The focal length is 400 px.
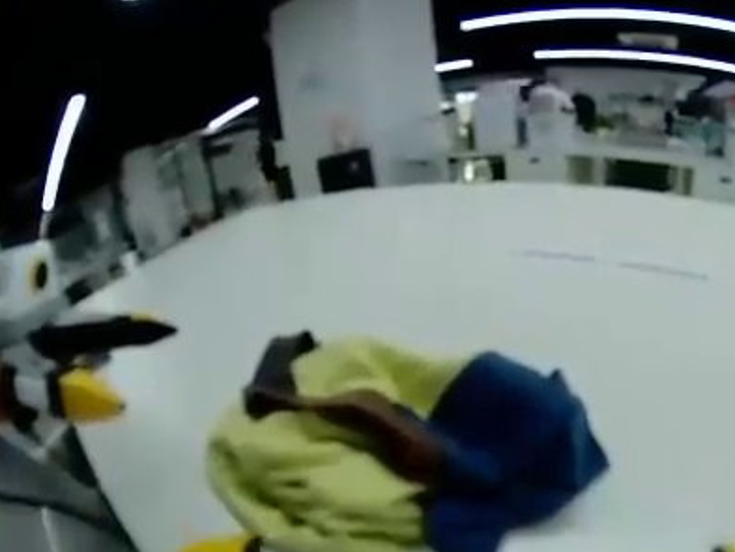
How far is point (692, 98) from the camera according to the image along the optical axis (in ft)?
12.54

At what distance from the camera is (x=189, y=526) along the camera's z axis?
222mm

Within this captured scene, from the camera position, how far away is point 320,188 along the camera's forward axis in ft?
10.63

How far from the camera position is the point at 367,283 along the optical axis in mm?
554

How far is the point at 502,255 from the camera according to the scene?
21.60 inches

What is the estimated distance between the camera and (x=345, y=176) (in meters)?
2.81

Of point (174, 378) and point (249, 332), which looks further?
point (249, 332)

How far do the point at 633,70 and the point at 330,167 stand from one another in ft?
17.36

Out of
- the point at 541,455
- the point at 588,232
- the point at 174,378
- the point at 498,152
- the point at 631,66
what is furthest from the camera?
the point at 631,66

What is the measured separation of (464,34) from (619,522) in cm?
611.4

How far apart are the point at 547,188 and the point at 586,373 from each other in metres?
0.88

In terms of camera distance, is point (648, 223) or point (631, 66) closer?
point (648, 223)

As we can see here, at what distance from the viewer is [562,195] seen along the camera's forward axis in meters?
0.90

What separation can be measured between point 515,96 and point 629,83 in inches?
172.77

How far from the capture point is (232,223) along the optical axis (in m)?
1.66

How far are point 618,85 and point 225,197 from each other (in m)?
6.25

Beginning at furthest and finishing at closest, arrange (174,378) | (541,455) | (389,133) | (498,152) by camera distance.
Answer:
(389,133), (498,152), (174,378), (541,455)

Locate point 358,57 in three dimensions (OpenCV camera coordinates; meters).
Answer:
(-0.185, -1.666, 2.675)

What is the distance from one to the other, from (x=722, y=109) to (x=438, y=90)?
429.8cm

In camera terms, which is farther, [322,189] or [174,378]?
[322,189]

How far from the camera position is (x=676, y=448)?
0.566 feet

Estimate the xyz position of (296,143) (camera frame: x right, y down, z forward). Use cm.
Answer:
(-65.4, -114.2, 322.3)

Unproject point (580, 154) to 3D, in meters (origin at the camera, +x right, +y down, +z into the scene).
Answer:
(1.273, -0.843, 2.166)
